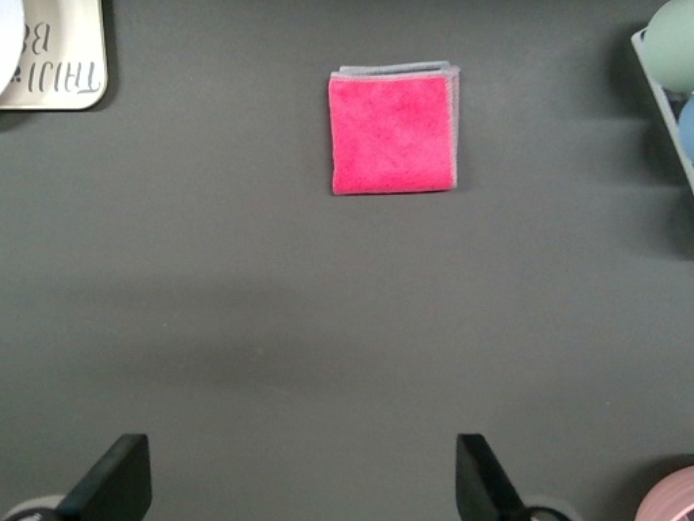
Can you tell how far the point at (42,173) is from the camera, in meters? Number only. 0.557
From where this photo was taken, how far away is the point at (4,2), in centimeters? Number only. 50.8
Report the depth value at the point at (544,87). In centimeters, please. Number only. 50.6
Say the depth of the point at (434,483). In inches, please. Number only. 23.6
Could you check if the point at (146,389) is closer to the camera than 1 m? yep
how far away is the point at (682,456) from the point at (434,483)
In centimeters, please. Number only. 26.7
